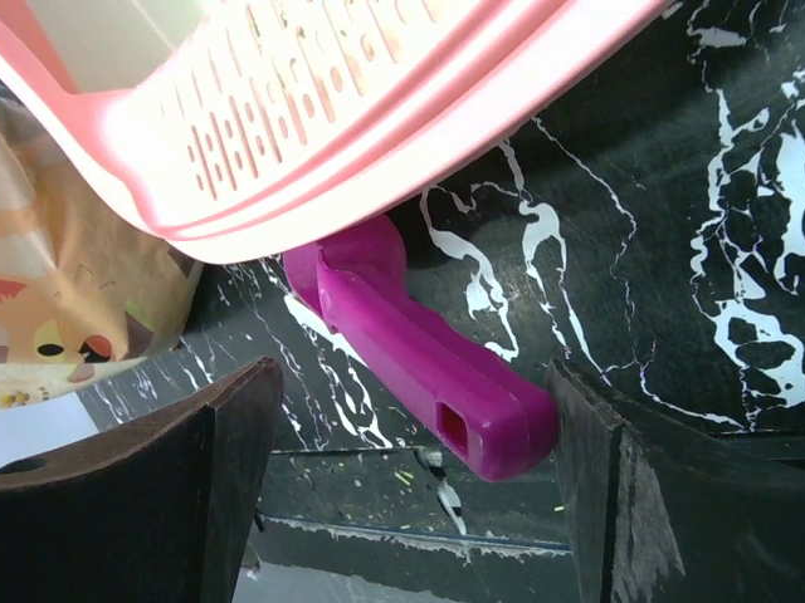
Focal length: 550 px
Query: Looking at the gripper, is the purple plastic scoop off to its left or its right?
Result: right
